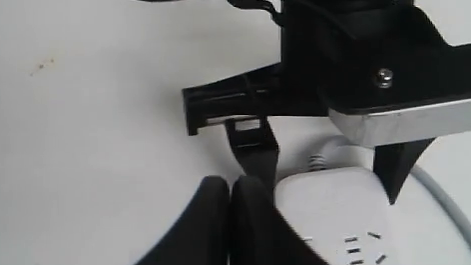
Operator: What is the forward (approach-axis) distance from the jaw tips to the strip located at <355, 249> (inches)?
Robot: about 5.2 inches
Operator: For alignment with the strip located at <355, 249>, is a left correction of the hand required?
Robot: no
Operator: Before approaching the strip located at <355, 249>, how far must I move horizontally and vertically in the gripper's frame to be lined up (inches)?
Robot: right by 3.0 inches, down by 4.1 inches
